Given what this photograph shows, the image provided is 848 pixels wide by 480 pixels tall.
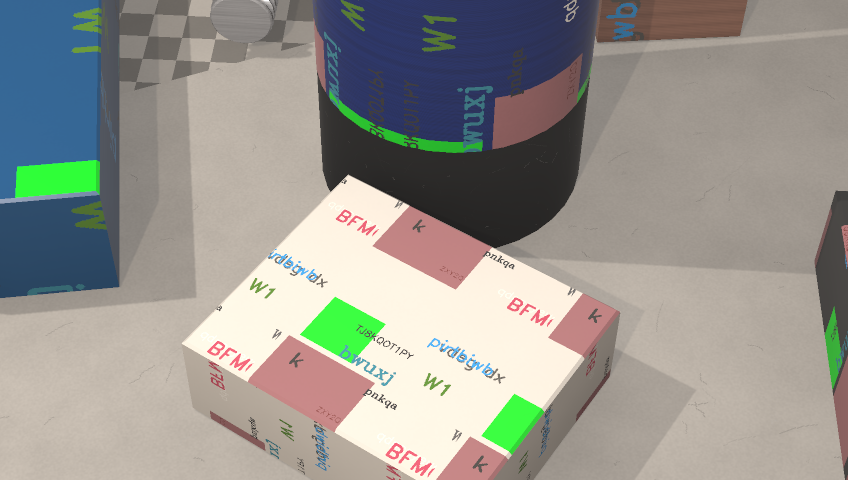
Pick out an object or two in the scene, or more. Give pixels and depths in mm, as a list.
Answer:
- box (399, 350): 374 mm

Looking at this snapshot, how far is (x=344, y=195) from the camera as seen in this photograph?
40.8cm

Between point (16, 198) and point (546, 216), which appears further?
point (546, 216)

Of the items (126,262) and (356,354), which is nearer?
(356,354)

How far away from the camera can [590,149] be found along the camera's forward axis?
460 millimetres

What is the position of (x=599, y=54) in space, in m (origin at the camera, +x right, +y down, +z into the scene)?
(0.055, -0.058, 0.488)

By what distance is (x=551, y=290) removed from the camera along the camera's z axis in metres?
0.39

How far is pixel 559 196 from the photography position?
1.437 ft

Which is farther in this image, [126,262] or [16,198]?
[126,262]

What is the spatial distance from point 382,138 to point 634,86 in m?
0.11

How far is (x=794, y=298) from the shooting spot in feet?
1.39

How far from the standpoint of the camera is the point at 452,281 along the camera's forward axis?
389 mm

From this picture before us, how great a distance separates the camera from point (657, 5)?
0.48 metres

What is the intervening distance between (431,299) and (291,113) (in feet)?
0.35

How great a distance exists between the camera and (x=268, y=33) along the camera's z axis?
47.7cm

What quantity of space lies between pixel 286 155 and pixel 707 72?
134 mm

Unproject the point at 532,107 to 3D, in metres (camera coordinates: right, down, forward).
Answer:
(0.028, -0.034, 0.398)

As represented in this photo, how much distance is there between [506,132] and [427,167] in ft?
0.08
